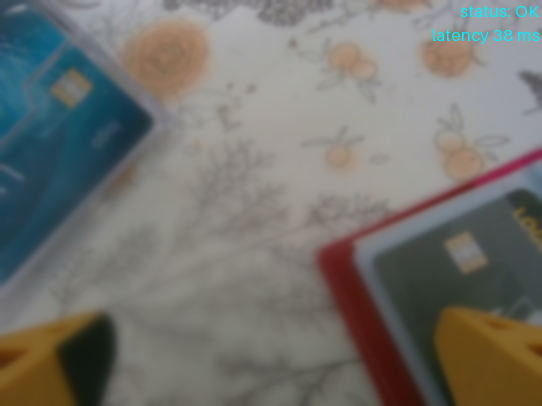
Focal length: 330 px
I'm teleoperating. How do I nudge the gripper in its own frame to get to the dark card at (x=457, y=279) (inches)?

right by 2.2, up by 0.3, forward by 0.4

